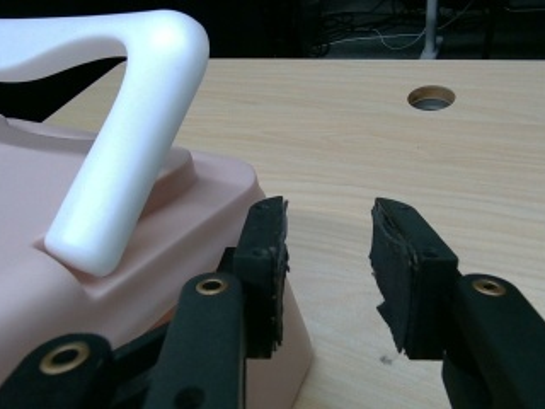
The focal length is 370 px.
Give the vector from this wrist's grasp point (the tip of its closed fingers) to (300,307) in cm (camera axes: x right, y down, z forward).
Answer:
(0.4, 6.8, 15.5)

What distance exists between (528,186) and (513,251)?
0.068 metres

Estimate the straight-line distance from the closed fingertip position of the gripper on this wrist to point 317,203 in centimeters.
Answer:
22.0

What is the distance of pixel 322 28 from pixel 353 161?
75.52 inches

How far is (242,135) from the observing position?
43.0 centimetres

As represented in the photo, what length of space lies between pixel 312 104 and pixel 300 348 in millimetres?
303

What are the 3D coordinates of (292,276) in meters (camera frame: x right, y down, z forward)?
(0.015, 0.056, 0.284)

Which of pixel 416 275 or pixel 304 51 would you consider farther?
pixel 304 51

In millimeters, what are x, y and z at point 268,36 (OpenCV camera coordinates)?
(-17, -739, 1630)

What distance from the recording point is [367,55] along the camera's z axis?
170.9cm

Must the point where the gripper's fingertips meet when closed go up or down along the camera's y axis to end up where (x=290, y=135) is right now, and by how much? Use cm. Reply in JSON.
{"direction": "up", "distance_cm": 8.2}

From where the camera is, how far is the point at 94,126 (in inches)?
21.17

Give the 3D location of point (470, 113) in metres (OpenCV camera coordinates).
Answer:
(0.201, -0.092, 0.360)

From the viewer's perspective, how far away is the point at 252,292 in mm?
75

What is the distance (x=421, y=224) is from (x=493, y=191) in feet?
0.824

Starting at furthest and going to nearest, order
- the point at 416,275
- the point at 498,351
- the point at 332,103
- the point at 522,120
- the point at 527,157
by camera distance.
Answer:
the point at 332,103 → the point at 522,120 → the point at 527,157 → the point at 416,275 → the point at 498,351

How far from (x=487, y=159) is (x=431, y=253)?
293mm

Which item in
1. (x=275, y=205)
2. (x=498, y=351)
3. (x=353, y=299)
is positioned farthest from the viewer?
(x=353, y=299)

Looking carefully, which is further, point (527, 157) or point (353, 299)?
point (527, 157)

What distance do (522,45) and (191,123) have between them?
63.84 inches

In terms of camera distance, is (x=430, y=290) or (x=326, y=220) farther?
(x=326, y=220)

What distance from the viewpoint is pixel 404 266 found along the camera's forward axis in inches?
2.95

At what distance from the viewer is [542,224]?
259mm

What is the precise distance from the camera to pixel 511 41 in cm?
151.0

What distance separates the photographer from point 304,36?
72.44 inches

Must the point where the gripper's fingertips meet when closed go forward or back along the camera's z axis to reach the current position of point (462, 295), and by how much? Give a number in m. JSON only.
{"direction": "back", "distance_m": 0.047}

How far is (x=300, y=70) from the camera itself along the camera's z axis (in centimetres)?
50.3
